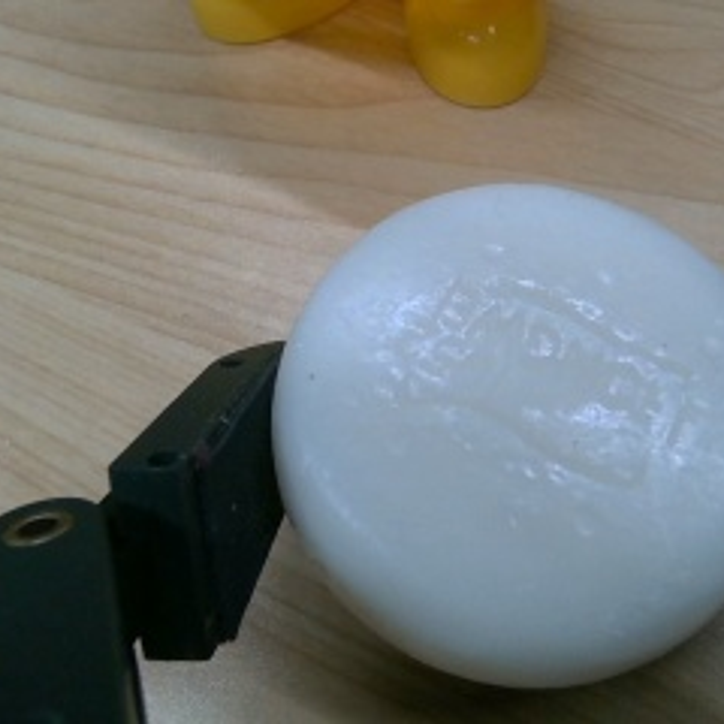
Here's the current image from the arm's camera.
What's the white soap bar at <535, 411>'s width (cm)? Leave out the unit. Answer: 5.9
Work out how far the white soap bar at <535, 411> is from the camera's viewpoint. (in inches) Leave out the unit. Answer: 2.9
